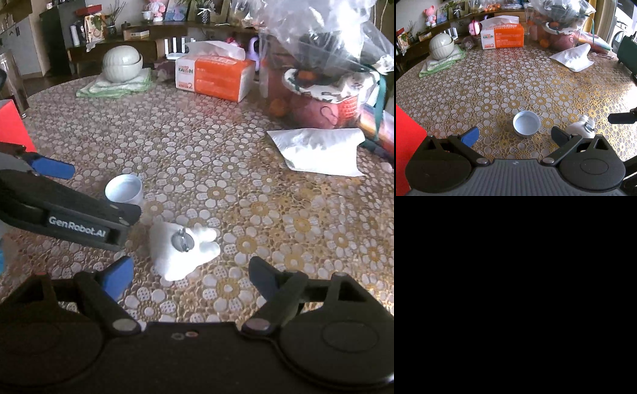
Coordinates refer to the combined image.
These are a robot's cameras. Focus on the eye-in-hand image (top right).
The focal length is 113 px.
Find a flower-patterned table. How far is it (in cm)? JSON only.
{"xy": [501, 78], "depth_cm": 24.2}
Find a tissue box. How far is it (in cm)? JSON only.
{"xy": [502, 37], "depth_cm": 29.6}
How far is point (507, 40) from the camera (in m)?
0.308
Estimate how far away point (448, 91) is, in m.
0.221
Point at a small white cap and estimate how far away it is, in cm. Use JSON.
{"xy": [526, 124], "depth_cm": 16.6}
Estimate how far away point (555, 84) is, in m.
0.230
